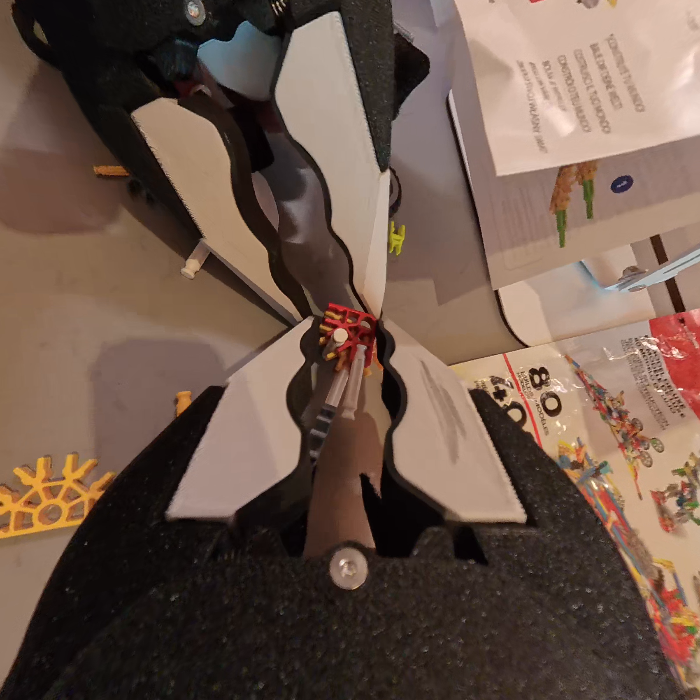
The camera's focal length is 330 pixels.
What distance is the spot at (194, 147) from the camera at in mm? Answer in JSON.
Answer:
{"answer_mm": 110}
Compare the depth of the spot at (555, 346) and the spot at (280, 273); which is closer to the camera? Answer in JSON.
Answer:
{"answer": "spot at (280, 273)"}
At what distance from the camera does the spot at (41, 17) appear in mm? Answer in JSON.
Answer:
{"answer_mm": 93}
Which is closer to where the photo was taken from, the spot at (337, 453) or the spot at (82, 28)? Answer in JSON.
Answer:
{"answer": "spot at (82, 28)"}
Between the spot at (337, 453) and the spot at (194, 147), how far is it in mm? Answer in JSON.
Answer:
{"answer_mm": 132}
